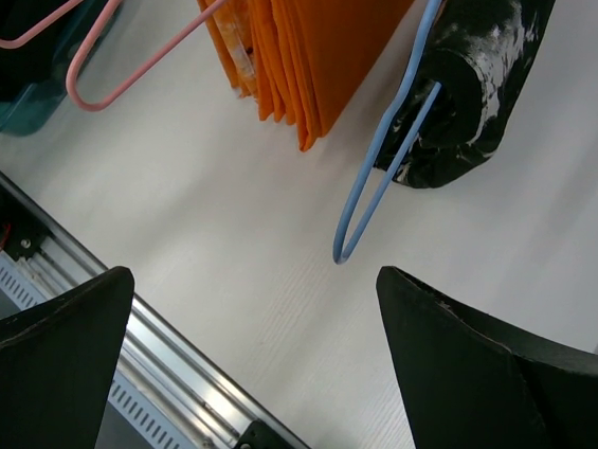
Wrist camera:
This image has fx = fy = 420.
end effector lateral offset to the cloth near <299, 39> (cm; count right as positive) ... 3
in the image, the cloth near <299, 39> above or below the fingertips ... above
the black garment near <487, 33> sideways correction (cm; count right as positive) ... 12
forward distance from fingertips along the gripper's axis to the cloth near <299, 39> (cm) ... 23
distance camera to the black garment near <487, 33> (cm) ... 22
